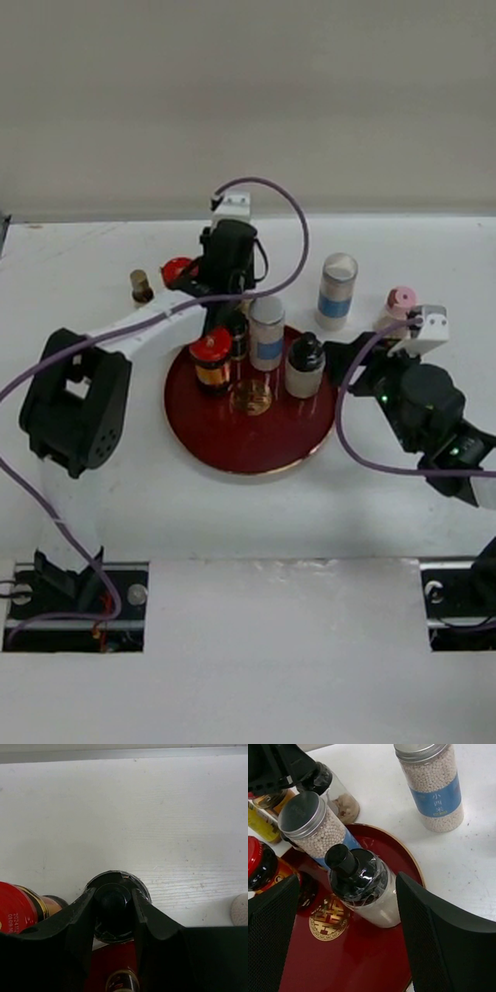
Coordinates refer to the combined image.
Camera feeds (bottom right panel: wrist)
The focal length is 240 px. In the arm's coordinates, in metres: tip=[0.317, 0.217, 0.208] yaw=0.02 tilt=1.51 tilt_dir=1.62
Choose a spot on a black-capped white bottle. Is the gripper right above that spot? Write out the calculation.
Black-capped white bottle: pixel (363, 888)
Spot straight below the gripper: (422, 945)
Gap right in the image ≈ -0.022 m
Gap up in the image ≈ 0.030 m
Image right, in the arm's axes = (cos(yaw), sin(yaw)) = (cos(0.02), sin(0.02)) = (1.000, 0.020)
Image up, in the arm's axes = (-sin(yaw), cos(yaw)) = (-0.020, 1.000)
Move = gap right · image right + gap up · image up = -0.022 · (1.000, 0.020) + 0.030 · (-0.020, 1.000) = (-0.023, 0.030) m
Target = tip + move = (0.317, 0.217) + (-0.023, 0.030) = (0.294, 0.247) m
Distance to move = √((-0.023)² + 0.030²) = 0.038 m
Lined up (within 0.02 m)? 0.038 ≥ 0.02, so no
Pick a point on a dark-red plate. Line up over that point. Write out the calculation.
Dark-red plate: pixel (360, 967)
Spot straight below the gripper: (422, 945)
Gap right in the image ≈ -0.082 m
Gap up in the image ≈ -0.017 m
Image right, in the arm's axes = (cos(yaw), sin(yaw)) = (cos(0.02), sin(0.02)) = (1.000, 0.020)
Image up, in the arm's axes = (-sin(yaw), cos(yaw)) = (-0.020, 1.000)
Move = gap right · image right + gap up · image up = -0.082 · (1.000, 0.020) + (-0.017) · (-0.020, 1.000) = (-0.082, -0.019) m
Target = tip + move = (0.317, 0.217) + (-0.082, -0.019) = (0.235, 0.198) m
Distance to move = √((-0.082)² + (-0.019)²) = 0.084 m
Lined up before the move (within 0.02 m)? 0.084 ≥ 0.02, so no
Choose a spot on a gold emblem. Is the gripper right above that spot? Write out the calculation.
Gold emblem: pixel (326, 921)
Spot straight below the gripper: (422, 945)
Gap right in the image ≈ -0.133 m
Gap up in the image ≈ 0.049 m
Image right, in the arm's axes = (cos(yaw), sin(yaw)) = (cos(0.02), sin(0.02)) = (1.000, 0.020)
Image up, in the arm's axes = (-sin(yaw), cos(yaw)) = (-0.020, 1.000)
Move = gap right · image right + gap up · image up = -0.133 · (1.000, 0.020) + 0.049 · (-0.020, 1.000) = (-0.134, 0.046) m
Target = tip + move = (0.317, 0.217) + (-0.134, 0.046) = (0.183, 0.263) m
Distance to move = √((-0.134)² + 0.046²) = 0.142 m
Lined up (within 0.02 m)? 0.142 ≥ 0.02, so no
